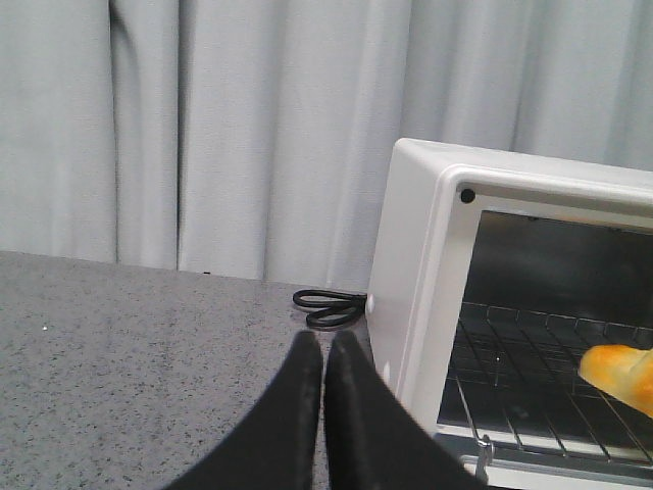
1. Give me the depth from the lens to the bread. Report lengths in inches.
11.9
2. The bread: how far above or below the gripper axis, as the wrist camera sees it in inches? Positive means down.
4.5
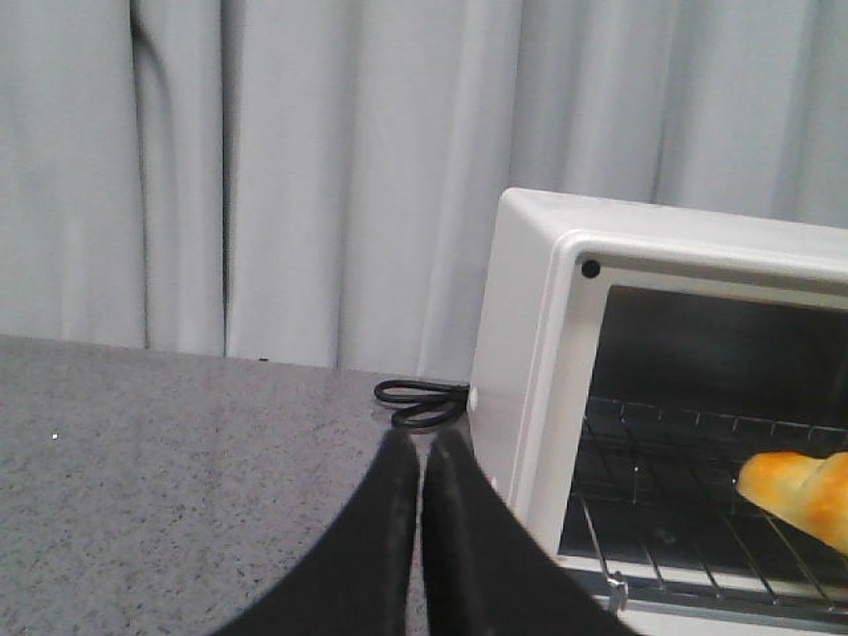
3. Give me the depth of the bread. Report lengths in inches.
11.9
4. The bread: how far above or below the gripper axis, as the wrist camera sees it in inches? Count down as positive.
4.7
